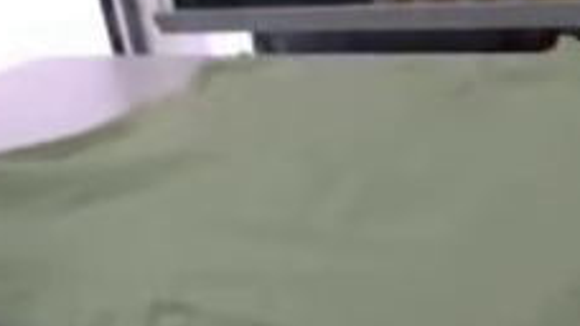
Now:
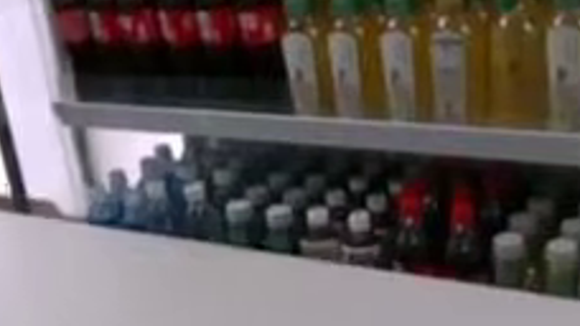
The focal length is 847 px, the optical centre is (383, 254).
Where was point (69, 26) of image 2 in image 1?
out of view
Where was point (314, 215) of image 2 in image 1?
hidden
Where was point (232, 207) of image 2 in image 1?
hidden
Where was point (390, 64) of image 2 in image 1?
out of view
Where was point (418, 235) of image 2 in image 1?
hidden
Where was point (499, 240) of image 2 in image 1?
hidden
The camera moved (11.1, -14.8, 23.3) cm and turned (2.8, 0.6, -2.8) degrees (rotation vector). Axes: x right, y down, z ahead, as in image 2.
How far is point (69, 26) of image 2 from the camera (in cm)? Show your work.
In image 1: out of view, so can't triangulate
Estimated depth ≈ 130.2 cm
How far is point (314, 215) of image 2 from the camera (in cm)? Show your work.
In image 1: hidden, so can't triangulate
Estimated depth ≈ 121.3 cm
